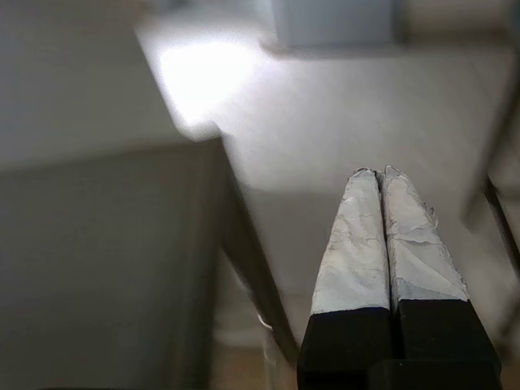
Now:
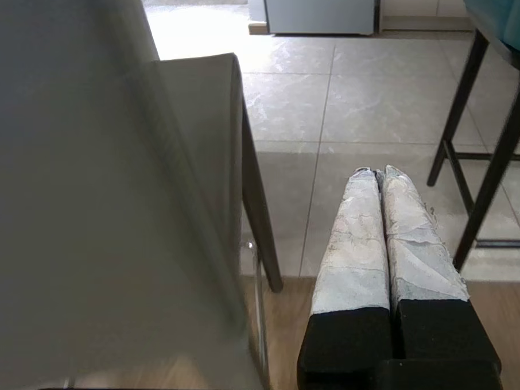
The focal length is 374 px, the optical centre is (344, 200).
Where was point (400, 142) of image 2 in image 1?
[429, 171]
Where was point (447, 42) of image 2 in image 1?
[474, 49]
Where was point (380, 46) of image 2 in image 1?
[401, 58]
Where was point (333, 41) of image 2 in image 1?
[351, 54]
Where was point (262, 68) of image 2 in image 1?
[275, 88]
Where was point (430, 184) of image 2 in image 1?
[469, 226]
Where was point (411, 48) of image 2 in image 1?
[435, 58]
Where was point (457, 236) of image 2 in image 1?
[505, 295]
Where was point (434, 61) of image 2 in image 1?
[461, 72]
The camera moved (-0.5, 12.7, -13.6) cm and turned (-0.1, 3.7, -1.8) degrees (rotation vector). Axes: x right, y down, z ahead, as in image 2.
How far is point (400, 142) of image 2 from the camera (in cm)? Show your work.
In image 1: (429, 171)
Lens distortion: small
Without the rotation = (429, 171) rotated by (0.1, -3.7, 1.8) degrees = (405, 173)
Shift in y = 173 - 142 = 31 px
Pixels from centre = 173 - 200 = -27 px
Depth = (focal length * move down - pixels from centre * move ahead) / shift = (374 * 12.7 - (-27) * (-13.6)) / 31 = (4749.8 - 367.2) / 31 = 4382.6 / 31 = 141.4 cm
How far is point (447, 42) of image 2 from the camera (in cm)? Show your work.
In image 1: (474, 49)
Lens distortion: small
Without the rotation = (474, 49) rotated by (0.1, -3.7, 1.8) degrees = (452, 55)
Shift in y = 55 - 42 = 13 px
Pixels from centre = 55 - 200 = -145 px
Depth = (focal length * move down - pixels from centre * move ahead) / shift = (374 * 12.7 - (-145) * (-13.6)) / 13 = (4749.8 - 1972) / 13 = 2777.8 / 13 = 213.7 cm
